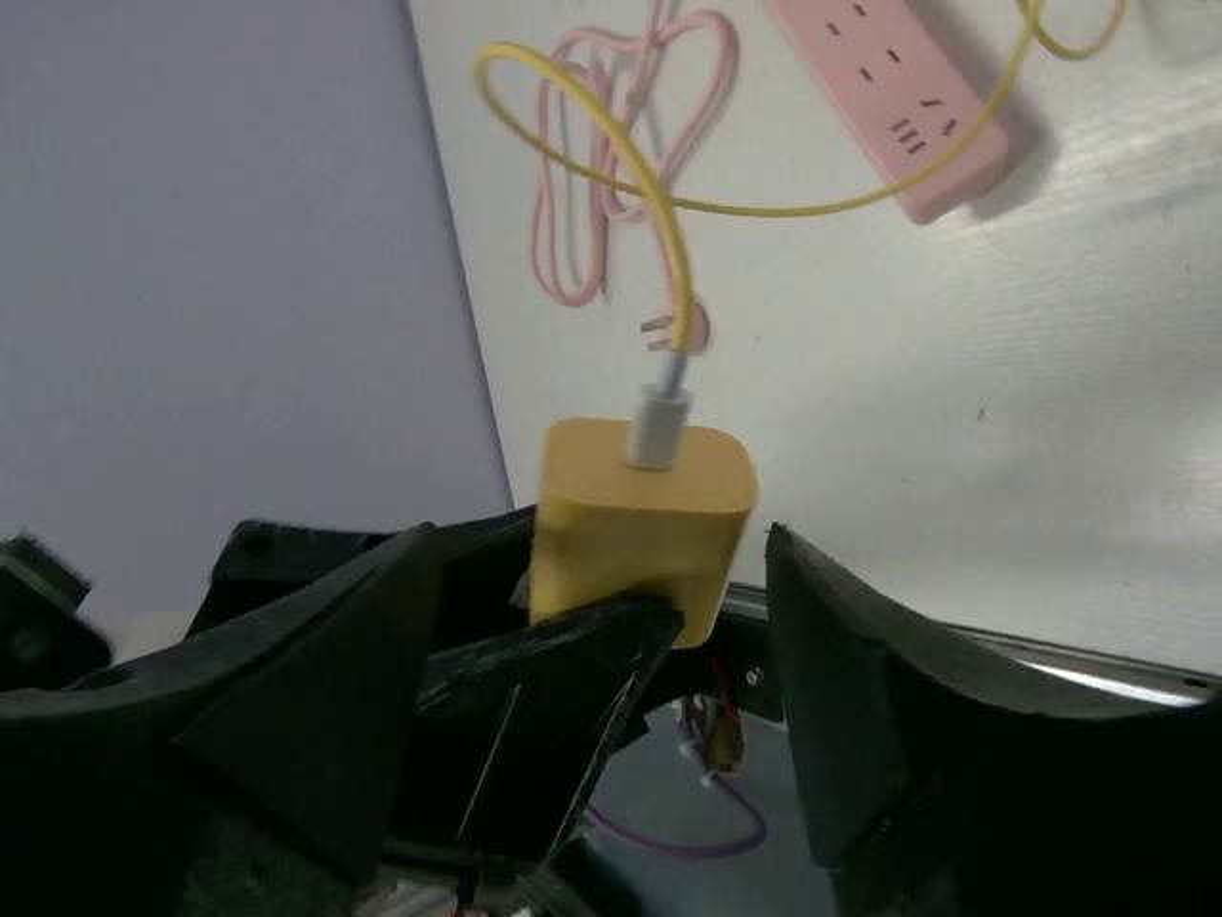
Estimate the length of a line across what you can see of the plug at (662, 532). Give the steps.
Real size ≈ 4.0 cm
Edge pixels: (537, 517), (738, 542)
Apparent size = √((738 − 537)² + (542 − 517)²) = 203 px
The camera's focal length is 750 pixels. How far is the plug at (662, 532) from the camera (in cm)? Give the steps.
Distance from the camera = focal length × real size ÷ apparent size = 750 × 4.0 ÷ 203 = 14.8 cm
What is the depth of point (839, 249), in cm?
39.5
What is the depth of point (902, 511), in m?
0.399
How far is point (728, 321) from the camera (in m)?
0.479
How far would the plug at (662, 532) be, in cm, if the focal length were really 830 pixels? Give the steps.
Distance from the camera = focal length × real size ÷ apparent size = 830 × 4.0 ÷ 203 = 16.4 cm
